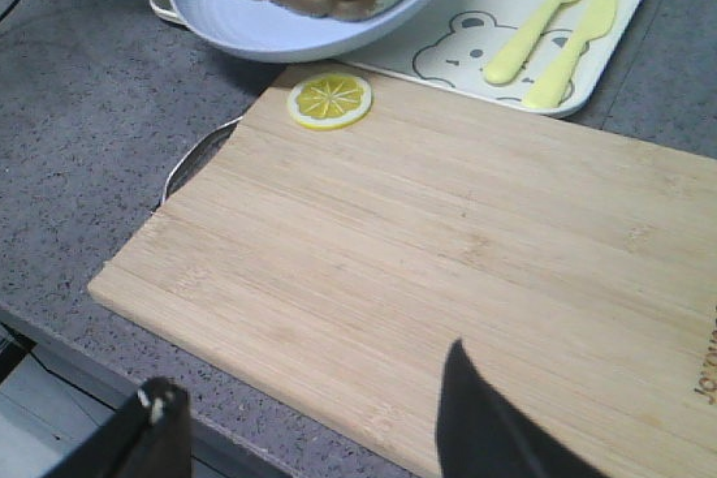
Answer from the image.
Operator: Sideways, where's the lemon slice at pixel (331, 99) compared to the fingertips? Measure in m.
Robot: 0.018 meters right.
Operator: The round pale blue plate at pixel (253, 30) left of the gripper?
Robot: Yes.
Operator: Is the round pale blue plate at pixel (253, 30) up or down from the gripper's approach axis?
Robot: Up.
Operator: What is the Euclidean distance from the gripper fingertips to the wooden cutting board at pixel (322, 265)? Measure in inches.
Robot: Approximately 9.5 inches.
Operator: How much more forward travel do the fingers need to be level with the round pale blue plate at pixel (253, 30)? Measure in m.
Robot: Approximately 0.429 meters.
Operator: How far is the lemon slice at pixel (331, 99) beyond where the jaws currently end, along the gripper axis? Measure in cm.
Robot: Approximately 34.7 centimeters.
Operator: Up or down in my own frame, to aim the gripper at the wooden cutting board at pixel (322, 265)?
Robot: Down.
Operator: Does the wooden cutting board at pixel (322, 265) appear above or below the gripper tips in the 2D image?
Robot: Above.
